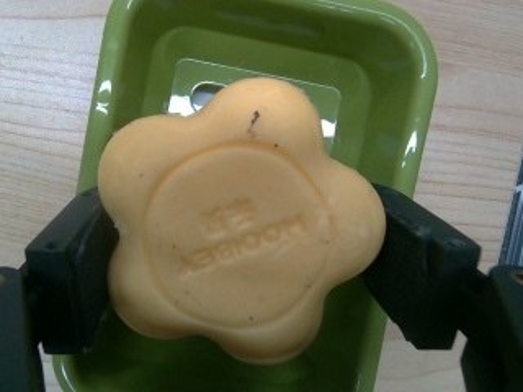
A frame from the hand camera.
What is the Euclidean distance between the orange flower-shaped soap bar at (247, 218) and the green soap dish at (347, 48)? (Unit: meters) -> approx. 0.079 m
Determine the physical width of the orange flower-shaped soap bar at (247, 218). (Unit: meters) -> approx. 0.057 m
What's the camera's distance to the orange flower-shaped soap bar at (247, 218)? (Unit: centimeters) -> approx. 6.7 cm
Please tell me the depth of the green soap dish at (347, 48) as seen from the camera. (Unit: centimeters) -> approx. 11.5 cm
